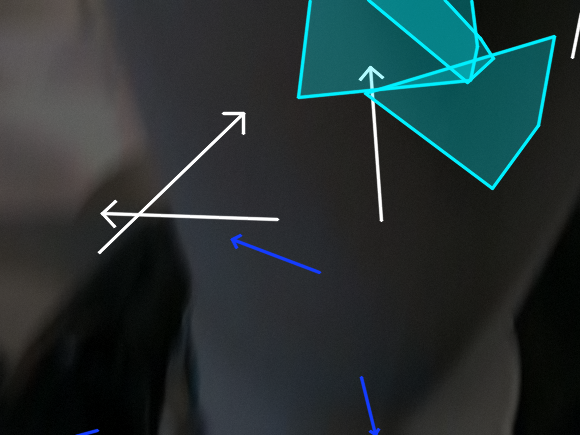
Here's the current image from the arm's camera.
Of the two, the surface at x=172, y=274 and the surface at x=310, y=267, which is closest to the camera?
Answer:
the surface at x=310, y=267
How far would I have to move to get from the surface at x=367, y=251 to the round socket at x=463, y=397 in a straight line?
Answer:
1.4 inches
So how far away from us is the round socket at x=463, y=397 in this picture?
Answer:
2.8 inches
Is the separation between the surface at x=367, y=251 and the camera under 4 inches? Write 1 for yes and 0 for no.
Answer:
1
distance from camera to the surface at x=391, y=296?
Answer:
2.2 inches
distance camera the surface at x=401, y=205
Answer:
2.0 inches
